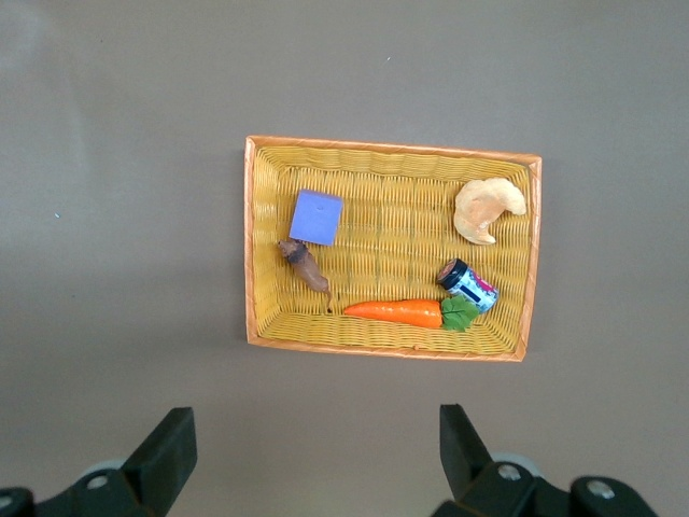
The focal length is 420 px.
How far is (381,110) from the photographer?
0.60 metres

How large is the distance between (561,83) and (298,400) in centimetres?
61.4

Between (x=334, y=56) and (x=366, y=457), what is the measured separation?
0.61 m

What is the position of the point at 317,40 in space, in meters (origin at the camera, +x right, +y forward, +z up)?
(-0.043, 0.590, 0.313)

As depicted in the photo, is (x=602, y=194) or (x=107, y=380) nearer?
(x=602, y=194)

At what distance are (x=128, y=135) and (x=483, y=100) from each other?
0.52 metres

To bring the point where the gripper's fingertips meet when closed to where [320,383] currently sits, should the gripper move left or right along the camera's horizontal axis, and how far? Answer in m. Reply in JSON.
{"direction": "left", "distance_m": 0.031}

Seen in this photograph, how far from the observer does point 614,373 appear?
0.65 meters

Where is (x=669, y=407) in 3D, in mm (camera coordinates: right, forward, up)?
(510, 653, -233)

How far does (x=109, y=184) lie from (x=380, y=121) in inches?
16.24

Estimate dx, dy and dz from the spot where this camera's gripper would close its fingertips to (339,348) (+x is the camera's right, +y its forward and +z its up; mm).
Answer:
(1, 415, -63)

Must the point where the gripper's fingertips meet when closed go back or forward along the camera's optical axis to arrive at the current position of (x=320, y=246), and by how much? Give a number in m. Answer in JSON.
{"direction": "forward", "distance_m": 0.455}

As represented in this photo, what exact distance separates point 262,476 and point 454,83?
2.217 feet

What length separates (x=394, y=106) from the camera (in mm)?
600

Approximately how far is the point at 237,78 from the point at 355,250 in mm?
302

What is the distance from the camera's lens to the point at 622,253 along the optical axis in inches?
24.56

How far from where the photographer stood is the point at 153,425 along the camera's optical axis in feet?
2.17

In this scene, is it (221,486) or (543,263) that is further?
(221,486)

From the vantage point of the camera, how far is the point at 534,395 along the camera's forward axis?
0.65 m

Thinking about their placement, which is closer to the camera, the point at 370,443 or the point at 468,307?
the point at 468,307

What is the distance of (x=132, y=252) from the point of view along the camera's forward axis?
2.060 ft

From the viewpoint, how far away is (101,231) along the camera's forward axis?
624 millimetres

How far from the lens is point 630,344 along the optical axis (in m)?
0.64

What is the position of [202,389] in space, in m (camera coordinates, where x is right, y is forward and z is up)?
(-0.227, 0.653, -0.203)

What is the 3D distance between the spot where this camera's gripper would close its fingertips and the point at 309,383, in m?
0.51
